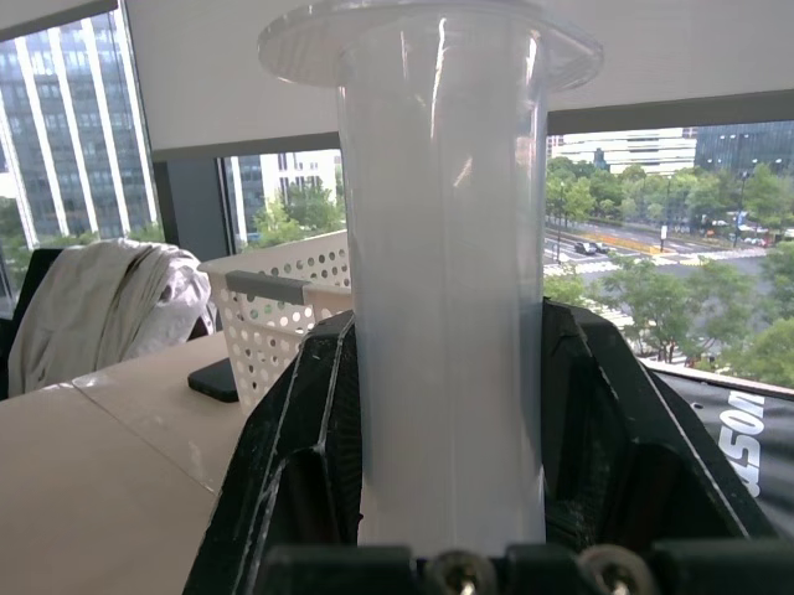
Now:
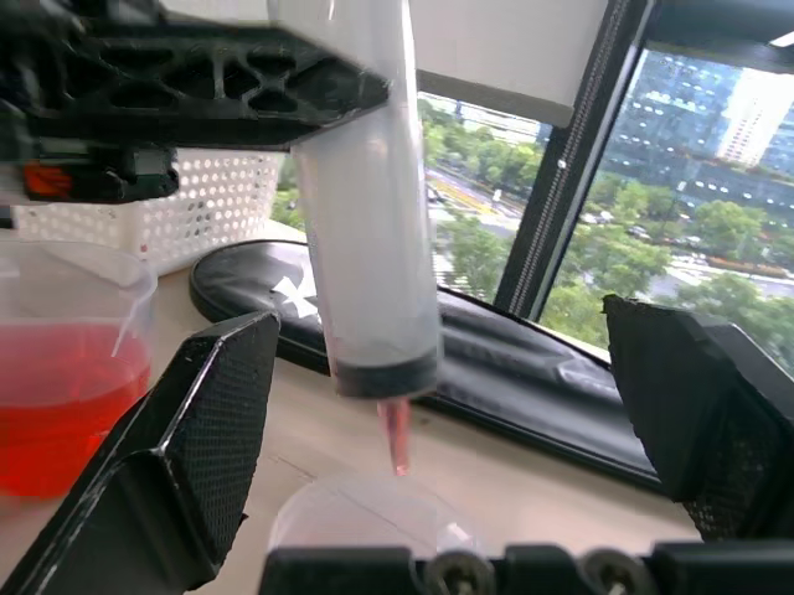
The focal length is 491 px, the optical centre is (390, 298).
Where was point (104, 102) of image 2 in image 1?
moved
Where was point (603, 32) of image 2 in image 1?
out of view
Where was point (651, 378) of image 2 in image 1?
on the gripper
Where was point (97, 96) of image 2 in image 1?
moved
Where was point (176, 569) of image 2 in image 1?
on the gripper
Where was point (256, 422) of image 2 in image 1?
on the gripper
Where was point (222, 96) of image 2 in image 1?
moved
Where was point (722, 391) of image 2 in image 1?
on the gripper
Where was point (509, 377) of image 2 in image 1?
out of view
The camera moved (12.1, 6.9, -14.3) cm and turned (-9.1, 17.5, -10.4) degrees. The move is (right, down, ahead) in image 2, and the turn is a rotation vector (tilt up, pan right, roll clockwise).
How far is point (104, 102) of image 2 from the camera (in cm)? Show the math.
In image 1: it moved, so can't triangulate
Depth by eye ≈ 10.5 cm
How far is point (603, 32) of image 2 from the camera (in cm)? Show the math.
In image 1: out of view, so can't triangulate
Depth by eye ≈ 62.5 cm
